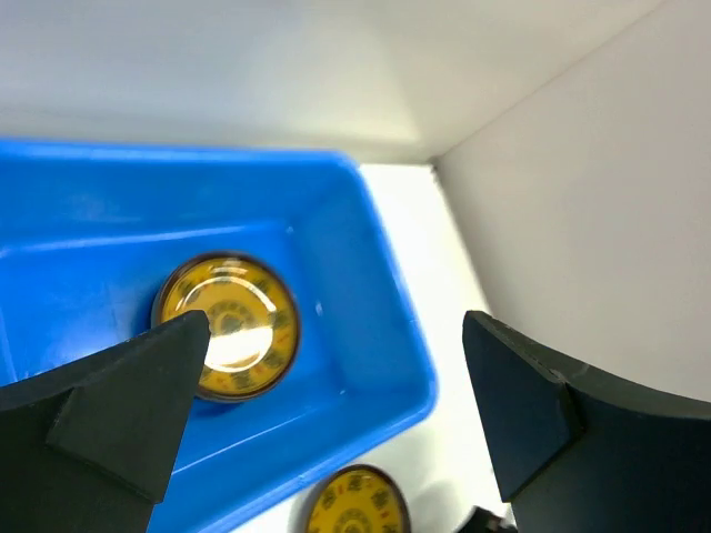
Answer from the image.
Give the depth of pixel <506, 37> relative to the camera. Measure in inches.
21.3 in.
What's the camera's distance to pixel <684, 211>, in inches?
23.7 in.
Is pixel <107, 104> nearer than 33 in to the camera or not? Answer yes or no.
Yes.
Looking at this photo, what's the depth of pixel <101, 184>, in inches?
14.1 in.
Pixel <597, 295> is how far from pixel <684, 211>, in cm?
17.4 cm.
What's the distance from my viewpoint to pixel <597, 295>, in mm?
704 mm.
